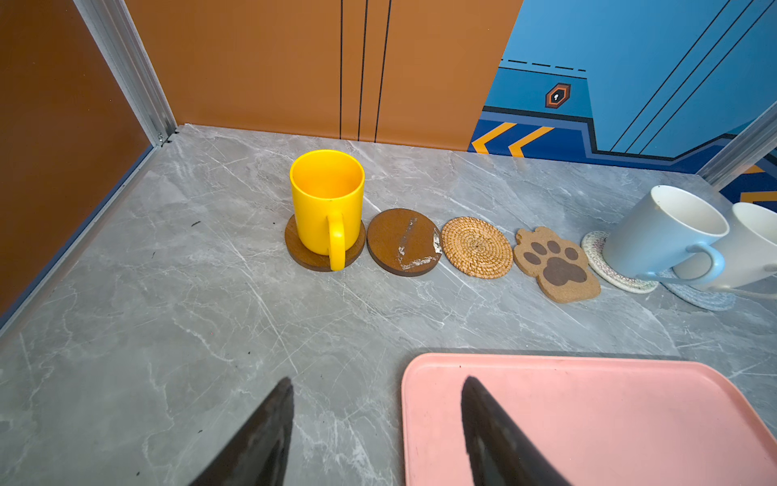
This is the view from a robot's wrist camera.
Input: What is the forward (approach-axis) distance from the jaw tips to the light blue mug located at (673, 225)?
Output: 23 cm from the fingertips.
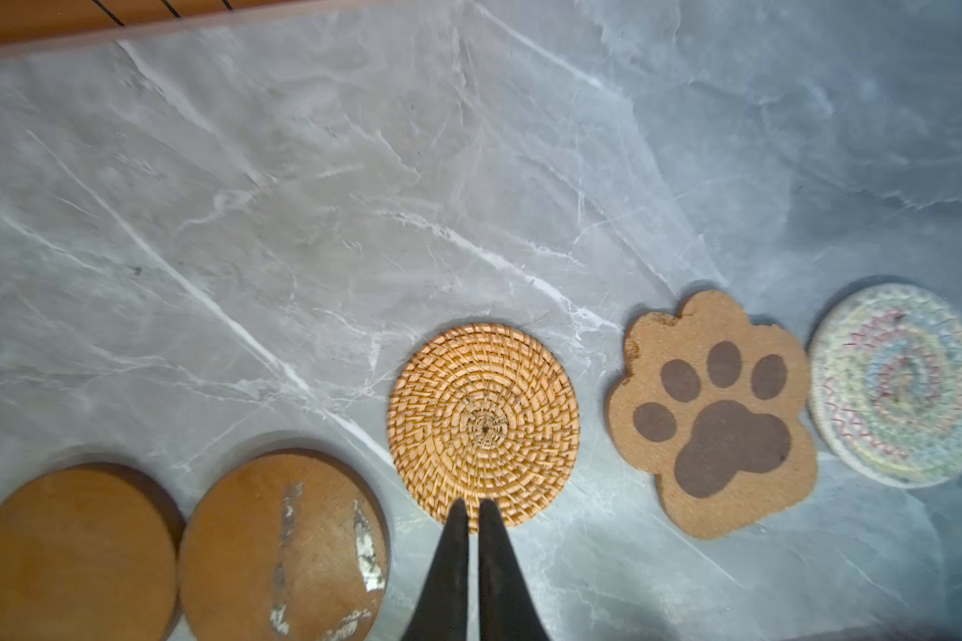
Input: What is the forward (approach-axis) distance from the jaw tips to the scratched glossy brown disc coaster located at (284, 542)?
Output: 6 cm from the fingertips.
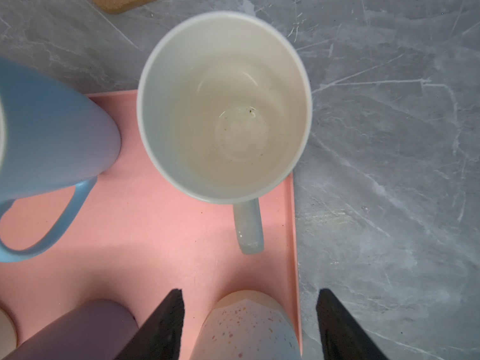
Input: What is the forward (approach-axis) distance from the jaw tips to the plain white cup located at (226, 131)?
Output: 14 cm from the fingertips.
